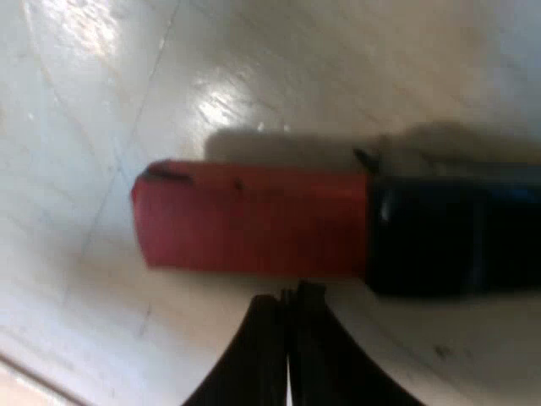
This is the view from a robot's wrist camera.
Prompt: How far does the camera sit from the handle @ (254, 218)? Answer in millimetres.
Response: Approximately 99 millimetres.

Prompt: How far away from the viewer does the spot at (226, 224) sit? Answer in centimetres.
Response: Depth: 10.1 centimetres.

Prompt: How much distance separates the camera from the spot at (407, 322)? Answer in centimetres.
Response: 12.5 centimetres or so.

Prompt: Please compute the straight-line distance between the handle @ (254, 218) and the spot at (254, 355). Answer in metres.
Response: That's roughly 0.027 metres.

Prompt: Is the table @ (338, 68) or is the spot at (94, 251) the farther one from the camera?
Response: The spot at (94, 251), it's more distant.

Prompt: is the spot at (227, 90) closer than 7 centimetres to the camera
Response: No.

